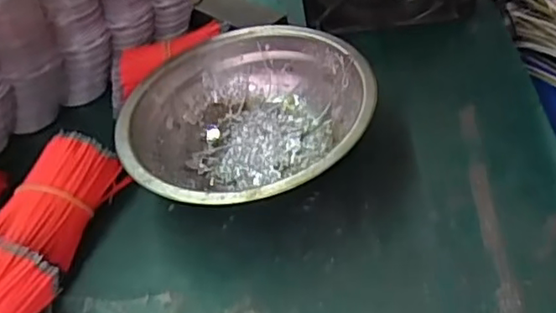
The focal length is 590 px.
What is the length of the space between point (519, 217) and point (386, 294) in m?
0.078

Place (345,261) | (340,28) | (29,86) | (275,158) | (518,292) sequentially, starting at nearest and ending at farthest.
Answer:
(518,292) → (345,261) → (275,158) → (29,86) → (340,28)

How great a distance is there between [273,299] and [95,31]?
0.195 metres

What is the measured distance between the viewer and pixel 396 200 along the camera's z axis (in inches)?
11.91

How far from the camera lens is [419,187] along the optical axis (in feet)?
1.005

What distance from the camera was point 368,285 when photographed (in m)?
0.272

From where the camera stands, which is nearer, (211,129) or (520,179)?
(520,179)

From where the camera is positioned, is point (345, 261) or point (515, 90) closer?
point (345, 261)

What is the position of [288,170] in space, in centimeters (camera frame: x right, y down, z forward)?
(0.7, 0.7, 32.5)

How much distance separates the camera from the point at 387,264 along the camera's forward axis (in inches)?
10.96

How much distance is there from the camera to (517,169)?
0.303 metres

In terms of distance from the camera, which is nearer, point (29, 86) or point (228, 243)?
point (228, 243)

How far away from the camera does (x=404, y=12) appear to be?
1.345ft

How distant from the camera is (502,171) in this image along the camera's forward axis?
30.4 centimetres

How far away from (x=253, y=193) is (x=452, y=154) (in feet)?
0.389

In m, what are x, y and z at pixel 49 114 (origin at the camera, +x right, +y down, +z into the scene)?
(-0.130, -0.026, 0.383)

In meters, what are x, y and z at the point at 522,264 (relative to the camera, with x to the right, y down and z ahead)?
(0.114, 0.051, 0.264)

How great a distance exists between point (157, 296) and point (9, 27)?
16.0 centimetres

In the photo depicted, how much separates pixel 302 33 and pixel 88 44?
0.124m

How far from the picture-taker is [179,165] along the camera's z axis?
33.5 centimetres

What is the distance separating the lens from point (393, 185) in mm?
310

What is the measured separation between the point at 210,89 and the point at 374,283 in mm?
155

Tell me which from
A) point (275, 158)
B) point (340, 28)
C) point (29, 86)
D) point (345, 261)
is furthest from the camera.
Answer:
point (340, 28)
